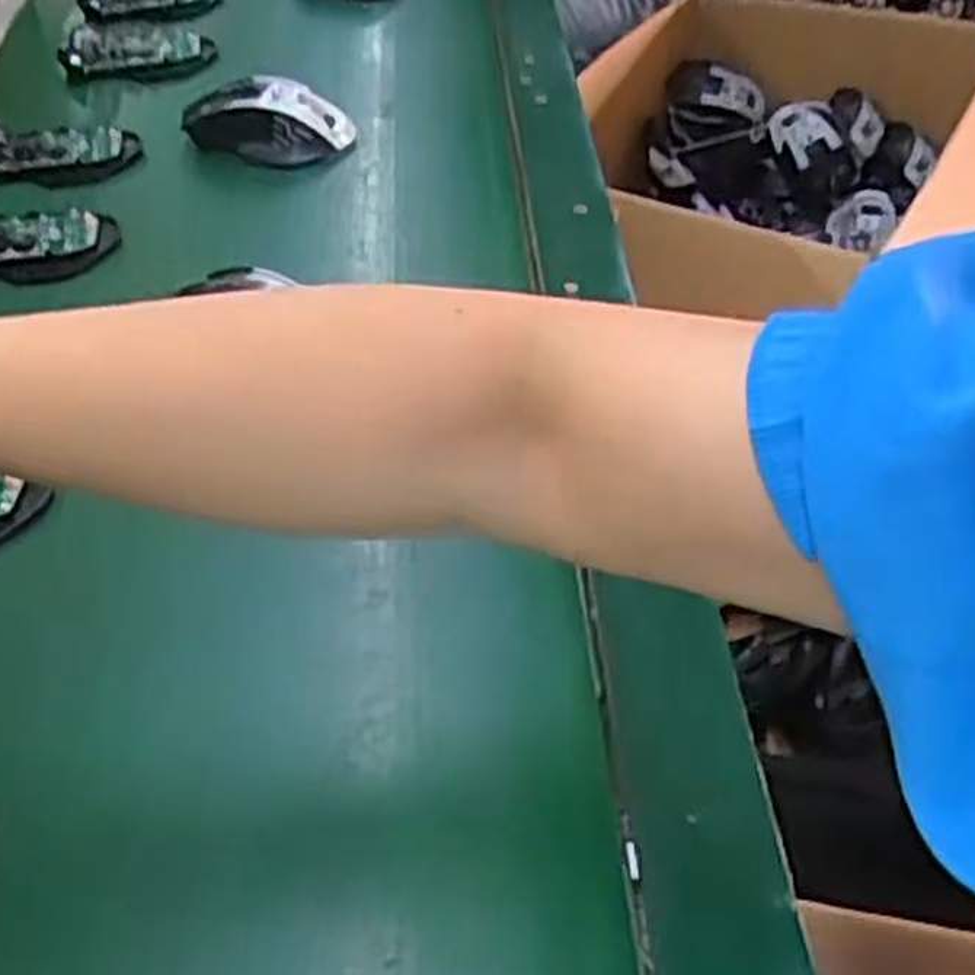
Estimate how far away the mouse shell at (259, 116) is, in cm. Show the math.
Edge pixels: (186, 107), (357, 141)
Physical span ≈ 11.7 cm
Span in the image = sqrt((357 - 186)^2 + (141 - 107)^2) = 174 px
Focal length ≈ 1160 px
Distance from the camera = focal length * physical span / span in the image = 1160 * 11.7 / 174 = 78.0 cm
